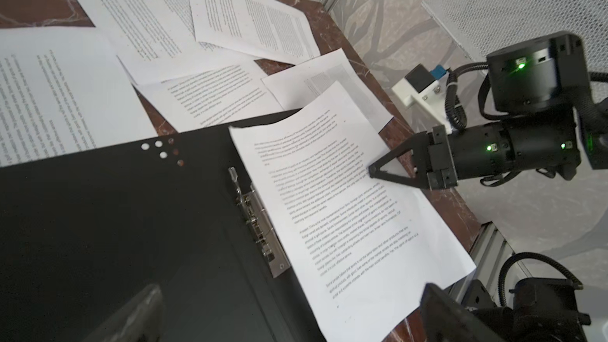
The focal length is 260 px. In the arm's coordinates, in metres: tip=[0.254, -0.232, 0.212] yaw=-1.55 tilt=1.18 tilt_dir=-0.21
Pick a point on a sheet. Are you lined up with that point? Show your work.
Sheet: at (27, 93)
Spot straight below the gripper: (177, 340)
Error right in the image ≈ -0.198 m
Error up in the image ≈ 0.194 m
Image right, in the arm's axes = (cos(yaw), sin(yaw)) = (cos(-1.55), sin(-1.55)) = (0.021, -1.000)
Image up, in the arm's axes = (-sin(yaw), cos(yaw)) = (1.000, 0.021)
Move = error right × image right + error up × image up = -0.198 × (0.021, -1.000) + 0.194 × (1.000, 0.021) = (0.190, 0.202) m
Target = tip + move = (0.254, -0.232) + (0.190, 0.202) = (0.444, -0.030) m
Length of the move = √(0.190² + 0.202²) = 0.277 m
Lined up (within 0.02 m)? 0.277 ≥ 0.02, so no
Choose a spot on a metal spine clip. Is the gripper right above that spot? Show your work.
Metal spine clip: at (249, 202)
Spot straight below the gripper: (177, 340)
Error right in the image ≈ 0.053 m
Error up in the image ≈ 0.136 m
Image right, in the arm's axes = (cos(yaw), sin(yaw)) = (cos(-1.55), sin(-1.55)) = (0.021, -1.000)
Image up, in the arm's axes = (-sin(yaw), cos(yaw)) = (1.000, 0.021)
Move = error right × image right + error up × image up = 0.053 × (0.021, -1.000) + 0.136 × (1.000, 0.021) = (0.137, -0.050) m
Target = tip + move = (0.254, -0.232) + (0.137, -0.050) = (0.391, -0.282) m
Length of the move = √(0.137² + (-0.050)²) = 0.146 m
Lined up (within 0.02 m)? 0.146 ≥ 0.02, so no
